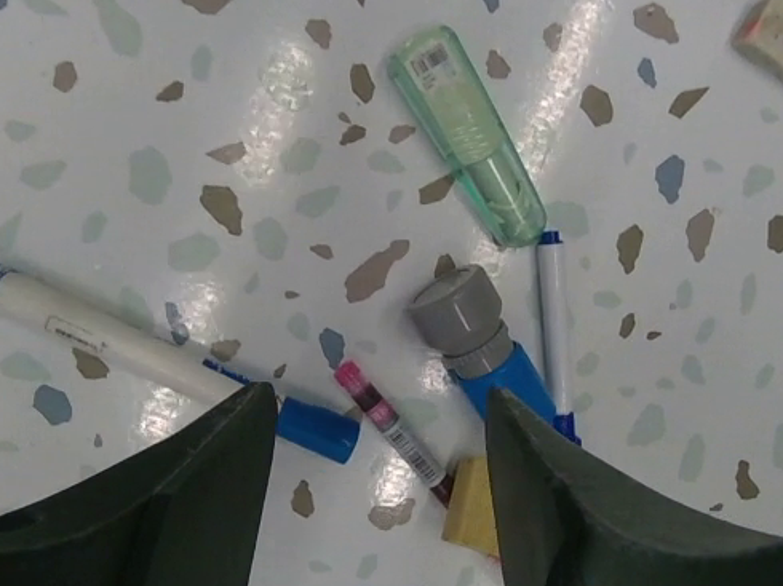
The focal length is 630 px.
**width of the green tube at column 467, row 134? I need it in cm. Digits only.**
2.5

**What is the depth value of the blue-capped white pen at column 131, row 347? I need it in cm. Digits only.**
21.7

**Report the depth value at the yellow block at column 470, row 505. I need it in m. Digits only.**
0.231

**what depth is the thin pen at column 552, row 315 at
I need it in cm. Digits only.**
24.5

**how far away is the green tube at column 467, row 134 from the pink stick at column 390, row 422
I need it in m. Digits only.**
0.110

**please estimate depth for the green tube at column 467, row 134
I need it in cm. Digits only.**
22.2

